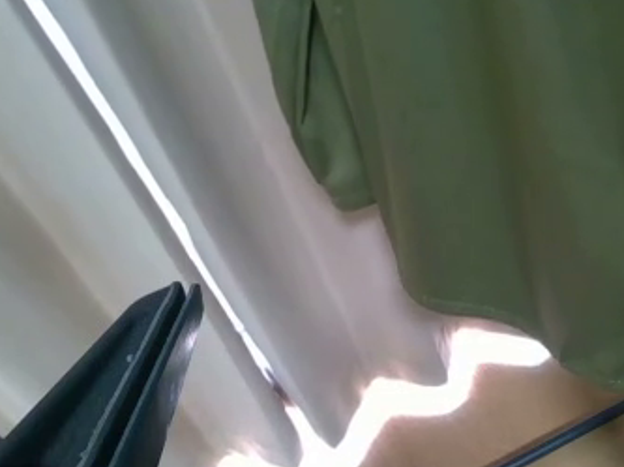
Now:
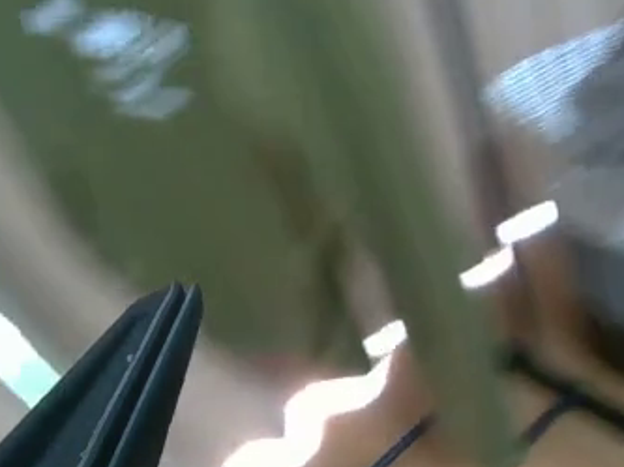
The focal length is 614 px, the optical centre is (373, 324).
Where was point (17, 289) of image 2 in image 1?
[222, 149]
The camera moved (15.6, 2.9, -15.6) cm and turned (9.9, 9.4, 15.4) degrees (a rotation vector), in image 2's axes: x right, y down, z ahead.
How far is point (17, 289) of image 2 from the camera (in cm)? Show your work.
In image 1: (222, 149)
Lens distortion: small
Without the rotation = (222, 149) rotated by (-9.9, -9.4, -15.4) degrees = (88, 312)
Parallax in x = 88 - 17 = 71 px
Pixels from centre = 88 - 373 = -285 px
Depth = (focal length · move right - pixels from centre · move ahead) / parallax = (614 · 15.6 - (-285) · (-15.6)) / 71 = (9578.4 - 4446) / 71 = 5132.4 / 71 = 72.3 cm
